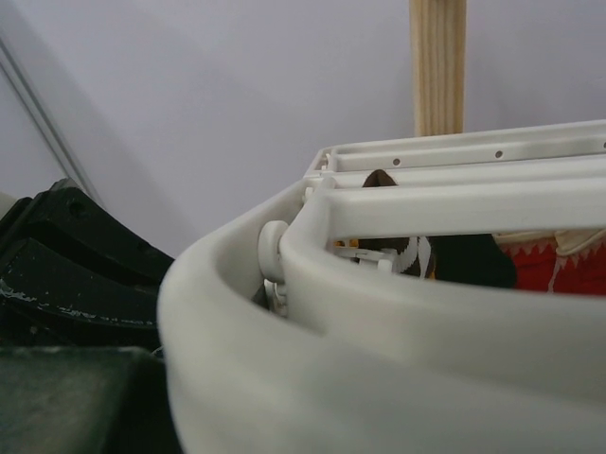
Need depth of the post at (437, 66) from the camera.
33.4 centimetres.
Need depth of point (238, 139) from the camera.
59.9 centimetres.
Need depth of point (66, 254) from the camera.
14.4 centimetres.
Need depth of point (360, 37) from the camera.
43.9 centimetres.
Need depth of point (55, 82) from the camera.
68.5 centimetres.
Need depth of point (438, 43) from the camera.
32.3 centimetres.
